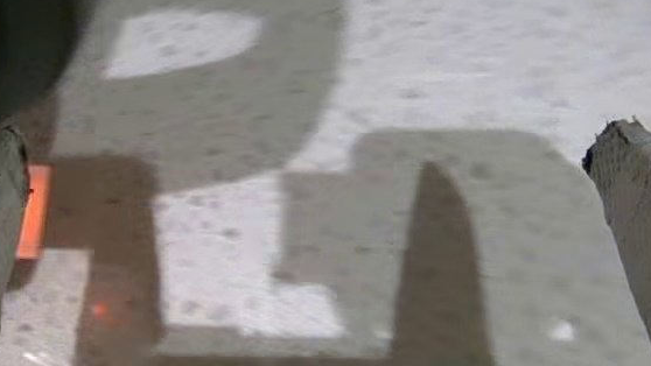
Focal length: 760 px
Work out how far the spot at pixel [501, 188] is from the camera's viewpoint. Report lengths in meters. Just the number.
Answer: 0.185
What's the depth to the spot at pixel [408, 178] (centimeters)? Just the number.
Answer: 18.4
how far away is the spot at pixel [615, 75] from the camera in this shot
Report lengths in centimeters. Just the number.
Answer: 19.6
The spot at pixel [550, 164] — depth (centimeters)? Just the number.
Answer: 18.7
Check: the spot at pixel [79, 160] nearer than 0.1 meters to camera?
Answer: no
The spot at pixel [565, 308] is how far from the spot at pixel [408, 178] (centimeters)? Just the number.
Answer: 4.5
